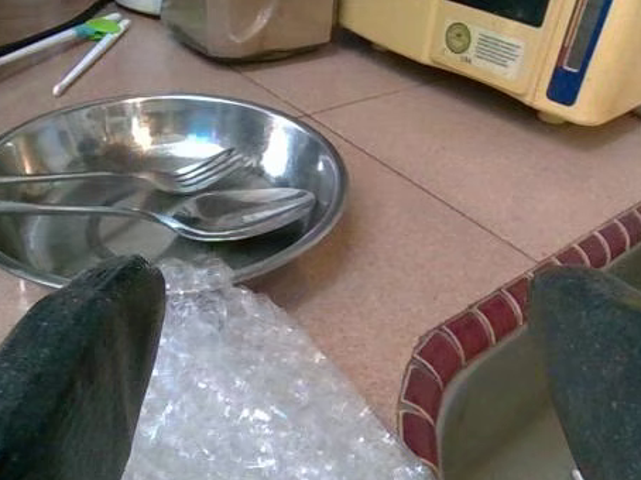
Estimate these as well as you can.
### What's the distance to point 253,47 from the camera position? (Unit: cm)
41.5 cm

### Check whether the camera can see a spoon. Write 1 for yes and 0 for no.
1

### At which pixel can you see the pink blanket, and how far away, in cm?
not in the image

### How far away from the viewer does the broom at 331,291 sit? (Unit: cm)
no broom in this image

